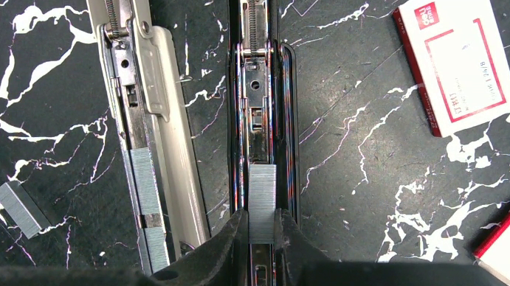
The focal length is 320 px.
Question: left shift needed to align gripper with the loose staple strip at column 20, row 208? Yes or no?
Answer: yes

Question: teleop check: sideways distance from claw to the red label at column 426, row 15 in cm?
Answer: 8.0 centimeters right

Question: how far forward along the gripper's pointing direction is the shiny rail at column 260, row 109 relative to the finger tips
(Unit: cm)
Answer: 3.9 centimeters

Question: how far forward along the gripper's pointing direction is the red label at column 426, row 15 relative to the finger tips
(Unit: cm)
Answer: 7.4 centimeters

Question: How far in the gripper's pointing direction does the loose staple strip at column 20, row 208 lie beyond the fingertips in cm?
Answer: 3.0 centimeters

Question: Is the gripper's aim off the shiny rail at column 260, row 109 by no more than 5 centimeters? Yes or no?
Answer: yes

